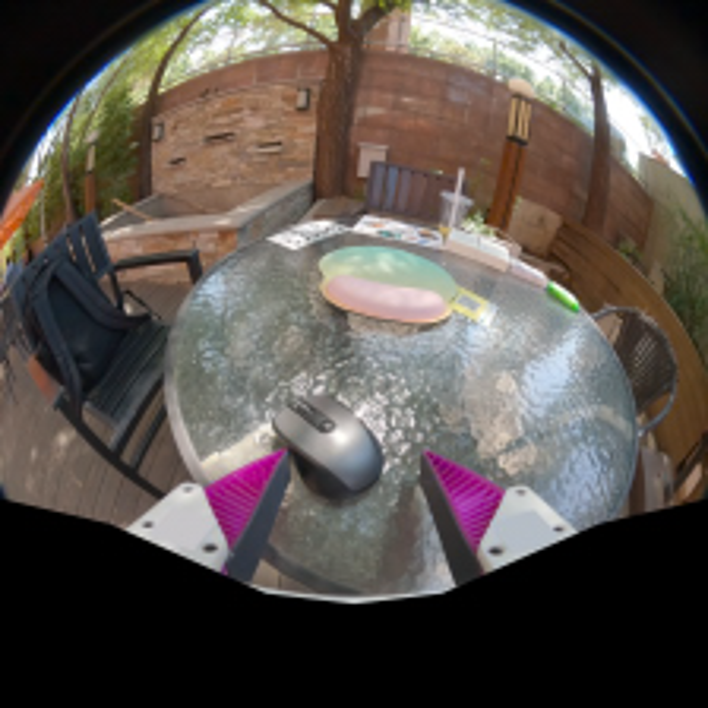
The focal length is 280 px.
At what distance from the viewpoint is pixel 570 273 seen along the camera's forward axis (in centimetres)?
246.5

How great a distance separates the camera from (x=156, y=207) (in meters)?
2.873

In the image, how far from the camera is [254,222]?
1.692m

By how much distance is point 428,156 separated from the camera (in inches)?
102.02

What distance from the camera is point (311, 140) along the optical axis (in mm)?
2422

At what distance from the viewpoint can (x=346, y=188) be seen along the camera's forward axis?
3007mm

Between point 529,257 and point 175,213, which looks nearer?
point 529,257

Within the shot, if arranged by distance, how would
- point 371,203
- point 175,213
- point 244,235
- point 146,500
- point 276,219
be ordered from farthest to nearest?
point 175,213, point 276,219, point 244,235, point 371,203, point 146,500

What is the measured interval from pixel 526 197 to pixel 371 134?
2.074 m

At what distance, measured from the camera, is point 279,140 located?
2.422 m

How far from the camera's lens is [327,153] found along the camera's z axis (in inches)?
96.89

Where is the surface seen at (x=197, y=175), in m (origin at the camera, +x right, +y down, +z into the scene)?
(-2.152, -2.435, 2.709)

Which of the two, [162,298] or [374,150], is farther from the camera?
[374,150]

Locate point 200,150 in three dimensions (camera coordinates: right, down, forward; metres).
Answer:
(-2.048, -2.701, 2.435)

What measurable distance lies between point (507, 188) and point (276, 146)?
2.552 m

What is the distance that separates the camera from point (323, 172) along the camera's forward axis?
2635mm

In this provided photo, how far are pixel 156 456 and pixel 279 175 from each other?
3.211 meters

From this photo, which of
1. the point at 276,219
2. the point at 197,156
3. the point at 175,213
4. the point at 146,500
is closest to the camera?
the point at 146,500

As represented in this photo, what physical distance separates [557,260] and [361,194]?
2.674m

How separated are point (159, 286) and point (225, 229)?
2.746 feet

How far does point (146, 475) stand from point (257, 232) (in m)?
1.714

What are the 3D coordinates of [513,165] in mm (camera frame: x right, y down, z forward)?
(1309, -1540, 1571)

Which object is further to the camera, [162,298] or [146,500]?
[162,298]
